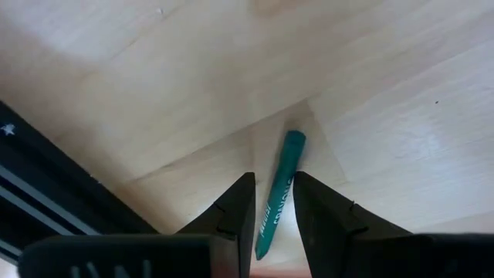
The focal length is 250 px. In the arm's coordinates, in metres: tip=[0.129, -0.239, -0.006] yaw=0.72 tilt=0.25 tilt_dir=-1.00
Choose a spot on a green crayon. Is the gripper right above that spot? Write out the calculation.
Green crayon: at (279, 192)
Where the gripper would land: (271, 177)
Gap right in the picture ≈ 0.003 m
Gap up in the picture ≈ -0.008 m
Picture right, in the arm's axes = (cos(yaw), sin(yaw)) = (cos(0.72), sin(0.72)) = (0.752, 0.659)
Picture up, in the arm's axes = (-sin(yaw), cos(yaw)) = (-0.659, 0.752)
Move = gap right · picture right + gap up · picture up = 0.003 · (0.752, 0.659) + (-0.008) · (-0.659, 0.752) = (0.008, -0.004) m
New position = tip + move = (0.129, -0.239) + (0.008, -0.004) = (0.137, -0.243) m
Distance to move = √(0.008² + (-0.004)²) = 0.009 m
Lined up (within 0.02 m)? 0.009 < 0.02, so yes
